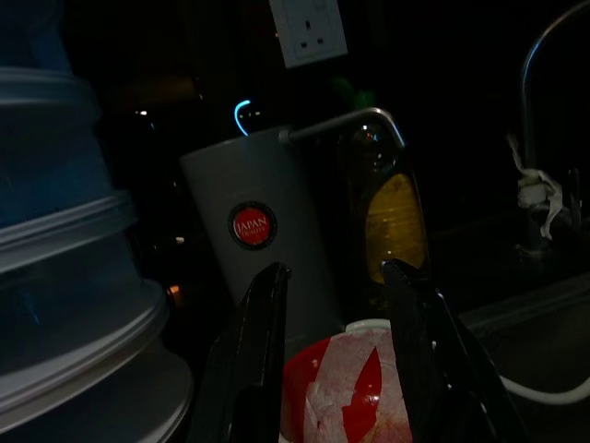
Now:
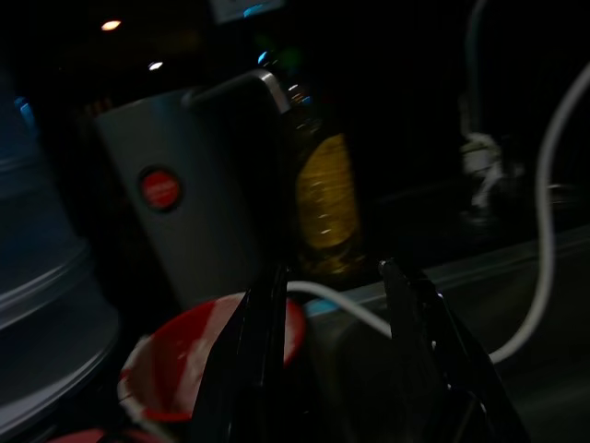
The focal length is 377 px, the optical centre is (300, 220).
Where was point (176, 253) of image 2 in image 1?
hidden
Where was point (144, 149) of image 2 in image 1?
[238, 185]
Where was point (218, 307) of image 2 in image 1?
[331, 346]
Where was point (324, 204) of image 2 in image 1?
[391, 240]
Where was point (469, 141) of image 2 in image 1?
[526, 176]
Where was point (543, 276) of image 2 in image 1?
out of view
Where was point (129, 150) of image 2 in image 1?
[222, 187]
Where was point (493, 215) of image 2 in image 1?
[548, 247]
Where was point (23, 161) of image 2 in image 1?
[119, 199]
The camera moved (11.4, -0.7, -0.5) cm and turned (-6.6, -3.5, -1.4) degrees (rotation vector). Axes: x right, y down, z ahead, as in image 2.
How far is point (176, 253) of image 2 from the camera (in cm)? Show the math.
Same point in image 1: hidden, so can't triangulate
Estimated depth ≈ 39.4 cm
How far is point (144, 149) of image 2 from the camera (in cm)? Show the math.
Same point in image 1: (238, 185)
Lens distortion: small
With the camera's turn undone = (238, 185) rotated by (6.6, 3.5, 1.4) degrees = (262, 140)
Shift in x = 262 − 144 = 118 px
Pixels from centre = 262 − 300 = -38 px
Depth = (focal length × move right − pixels from centre × move ahead) / shift = (377 × 11.4 − (-38) × (-0.5)) / 118 = (4297.8 − 19) / 118 = 4278.8 / 118 = 36.3 cm
